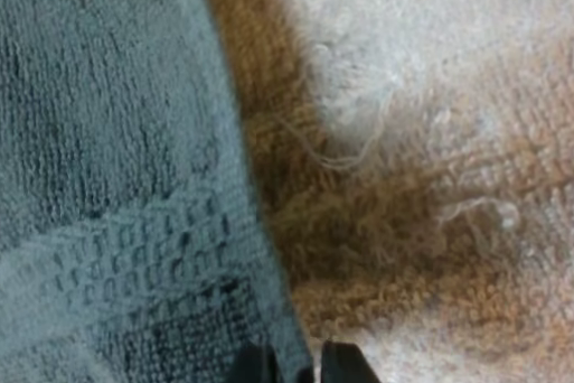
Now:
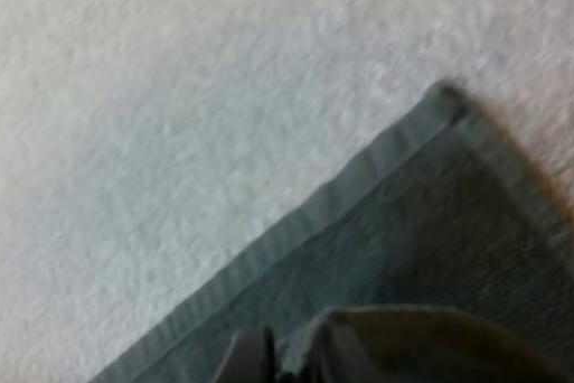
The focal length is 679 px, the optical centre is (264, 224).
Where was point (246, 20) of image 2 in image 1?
out of view
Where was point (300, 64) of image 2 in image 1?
out of view
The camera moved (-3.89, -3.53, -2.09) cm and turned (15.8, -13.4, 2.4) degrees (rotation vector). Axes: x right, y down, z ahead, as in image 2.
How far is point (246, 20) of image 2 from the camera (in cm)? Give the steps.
Same point in image 1: out of view, so can't triangulate
Depth ~ 23.8 cm
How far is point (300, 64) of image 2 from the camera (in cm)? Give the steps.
Same point in image 1: out of view, so can't triangulate
Depth ~ 22.4 cm
